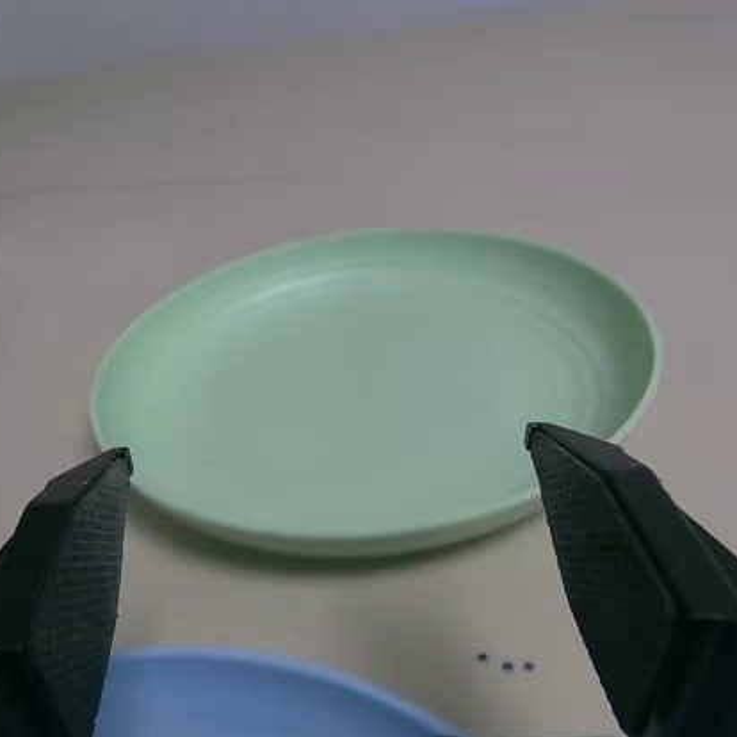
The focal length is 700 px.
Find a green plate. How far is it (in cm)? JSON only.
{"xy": [383, 381], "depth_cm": 26.6}
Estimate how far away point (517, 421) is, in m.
0.239
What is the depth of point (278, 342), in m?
0.299
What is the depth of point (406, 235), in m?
0.315
